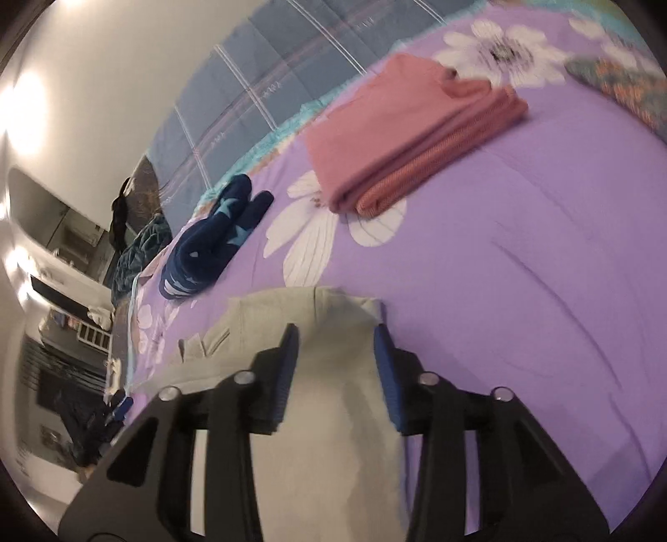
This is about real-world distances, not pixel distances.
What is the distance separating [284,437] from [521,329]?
16.0 cm

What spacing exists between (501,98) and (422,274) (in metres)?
0.173

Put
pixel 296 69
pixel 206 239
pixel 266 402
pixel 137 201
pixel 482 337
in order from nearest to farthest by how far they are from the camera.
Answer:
pixel 266 402 < pixel 482 337 < pixel 206 239 < pixel 296 69 < pixel 137 201

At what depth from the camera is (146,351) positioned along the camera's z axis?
581 millimetres

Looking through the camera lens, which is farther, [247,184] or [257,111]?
[257,111]

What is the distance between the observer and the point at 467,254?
129mm

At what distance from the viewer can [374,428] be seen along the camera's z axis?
11.5 centimetres

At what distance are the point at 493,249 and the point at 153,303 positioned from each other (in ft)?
2.822

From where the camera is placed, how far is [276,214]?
32.3cm

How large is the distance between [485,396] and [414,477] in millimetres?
65

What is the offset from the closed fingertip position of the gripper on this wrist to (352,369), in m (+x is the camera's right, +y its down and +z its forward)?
(0.010, 0.023, 0.009)

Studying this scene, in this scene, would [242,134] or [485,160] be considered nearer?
[485,160]

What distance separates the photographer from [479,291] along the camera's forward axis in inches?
4.55

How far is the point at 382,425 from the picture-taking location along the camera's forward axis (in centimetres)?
11.4

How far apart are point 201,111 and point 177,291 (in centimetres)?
69.3

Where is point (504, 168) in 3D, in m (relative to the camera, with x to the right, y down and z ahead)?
(0.117, -0.066, 0.138)

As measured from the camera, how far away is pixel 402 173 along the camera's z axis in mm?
180

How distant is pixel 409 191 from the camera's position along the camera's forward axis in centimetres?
18.3

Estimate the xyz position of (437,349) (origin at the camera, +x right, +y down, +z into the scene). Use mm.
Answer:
(52, 42, 116)

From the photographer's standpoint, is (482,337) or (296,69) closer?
(482,337)

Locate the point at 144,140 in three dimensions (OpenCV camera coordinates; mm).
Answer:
(-970, -639, 930)

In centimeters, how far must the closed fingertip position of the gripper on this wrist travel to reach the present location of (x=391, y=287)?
4.5

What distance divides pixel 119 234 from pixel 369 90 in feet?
5.117

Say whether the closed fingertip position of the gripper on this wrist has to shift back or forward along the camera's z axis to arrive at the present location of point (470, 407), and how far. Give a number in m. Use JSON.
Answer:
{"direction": "back", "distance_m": 0.063}

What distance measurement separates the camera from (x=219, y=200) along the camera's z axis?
410mm

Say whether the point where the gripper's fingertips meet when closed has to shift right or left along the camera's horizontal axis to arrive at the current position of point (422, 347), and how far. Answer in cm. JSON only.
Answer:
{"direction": "right", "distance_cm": 4.4}

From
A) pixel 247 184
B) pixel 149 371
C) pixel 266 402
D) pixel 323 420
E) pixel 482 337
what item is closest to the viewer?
pixel 266 402
